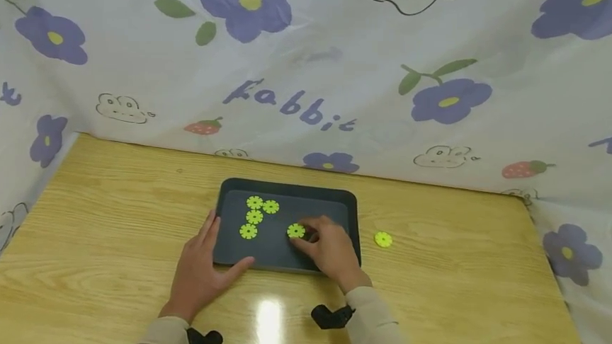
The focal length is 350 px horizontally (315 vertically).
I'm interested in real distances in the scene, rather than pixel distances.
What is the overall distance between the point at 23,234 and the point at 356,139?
0.622 m

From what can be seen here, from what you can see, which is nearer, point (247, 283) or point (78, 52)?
point (78, 52)

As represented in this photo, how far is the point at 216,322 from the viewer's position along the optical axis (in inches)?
21.95

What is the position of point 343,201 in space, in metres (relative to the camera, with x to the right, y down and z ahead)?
(0.076, 0.066, 0.727)

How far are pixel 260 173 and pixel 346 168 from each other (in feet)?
0.595

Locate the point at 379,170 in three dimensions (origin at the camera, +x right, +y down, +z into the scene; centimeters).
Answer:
(15.3, -0.4, 74.7)

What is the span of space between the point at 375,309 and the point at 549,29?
1.445ft

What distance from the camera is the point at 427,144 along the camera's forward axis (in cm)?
65.1

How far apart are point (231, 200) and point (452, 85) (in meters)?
0.445

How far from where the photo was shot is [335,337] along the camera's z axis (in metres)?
0.588

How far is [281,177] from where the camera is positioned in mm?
727

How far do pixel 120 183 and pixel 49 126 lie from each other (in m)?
0.175

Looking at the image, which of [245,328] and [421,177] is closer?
[245,328]

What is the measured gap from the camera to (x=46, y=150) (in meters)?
0.626

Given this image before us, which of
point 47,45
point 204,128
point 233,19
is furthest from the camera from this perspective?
point 204,128

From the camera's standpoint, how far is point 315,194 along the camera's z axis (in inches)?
28.48

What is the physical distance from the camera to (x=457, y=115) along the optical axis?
575 mm

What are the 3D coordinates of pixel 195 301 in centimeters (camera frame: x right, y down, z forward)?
(-16.8, 21.8, 53.3)

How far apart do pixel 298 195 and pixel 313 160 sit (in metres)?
0.086

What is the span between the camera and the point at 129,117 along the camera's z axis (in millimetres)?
637

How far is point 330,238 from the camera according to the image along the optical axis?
566 mm

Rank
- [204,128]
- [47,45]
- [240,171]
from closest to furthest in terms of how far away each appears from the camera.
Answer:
[47,45]
[204,128]
[240,171]

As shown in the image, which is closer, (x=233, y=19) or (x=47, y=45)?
(x=233, y=19)
